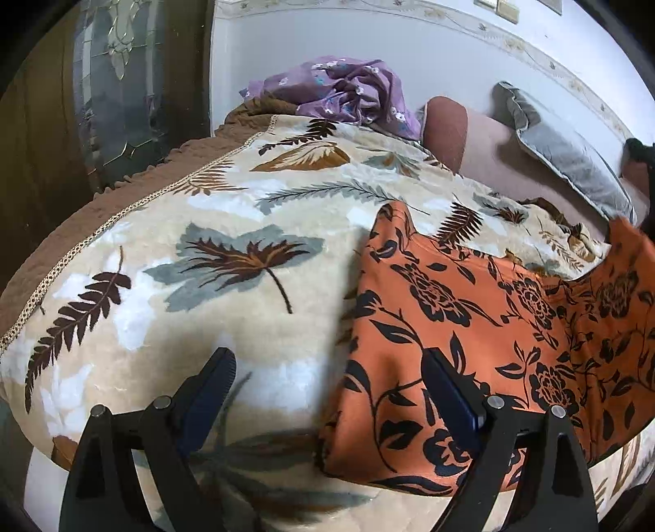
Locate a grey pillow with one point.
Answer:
[565,154]

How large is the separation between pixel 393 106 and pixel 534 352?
539mm

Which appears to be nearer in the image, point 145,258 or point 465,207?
point 145,258

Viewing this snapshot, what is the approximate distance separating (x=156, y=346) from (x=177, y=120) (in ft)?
3.002

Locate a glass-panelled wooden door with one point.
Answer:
(114, 82)

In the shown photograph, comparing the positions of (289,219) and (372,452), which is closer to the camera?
(372,452)

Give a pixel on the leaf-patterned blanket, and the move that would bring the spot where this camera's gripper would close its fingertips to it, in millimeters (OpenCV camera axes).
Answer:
[204,254], offset (-111, -59, 79)

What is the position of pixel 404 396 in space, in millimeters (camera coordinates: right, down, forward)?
(42, 62, 121)

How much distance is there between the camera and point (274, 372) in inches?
5.88

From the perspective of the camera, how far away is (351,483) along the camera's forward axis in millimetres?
105

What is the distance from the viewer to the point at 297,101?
1.601 ft

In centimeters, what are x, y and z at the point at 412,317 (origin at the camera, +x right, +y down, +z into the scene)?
(5.7, 2.4, 15.9)

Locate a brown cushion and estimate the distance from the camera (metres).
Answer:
[446,126], 0.496 metres

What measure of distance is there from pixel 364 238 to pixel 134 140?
80.5cm

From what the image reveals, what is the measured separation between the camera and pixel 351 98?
1.514 ft

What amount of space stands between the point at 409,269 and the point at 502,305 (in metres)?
0.107

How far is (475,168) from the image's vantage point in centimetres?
49.3

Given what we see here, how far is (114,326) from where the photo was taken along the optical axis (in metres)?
0.142

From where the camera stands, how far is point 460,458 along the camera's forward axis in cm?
9.8

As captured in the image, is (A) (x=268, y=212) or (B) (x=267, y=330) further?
(A) (x=268, y=212)

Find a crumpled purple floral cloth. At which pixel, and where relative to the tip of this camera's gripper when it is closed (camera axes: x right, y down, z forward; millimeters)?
(348, 89), offset (51, -472, 319)

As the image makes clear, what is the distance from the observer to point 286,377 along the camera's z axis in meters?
0.148
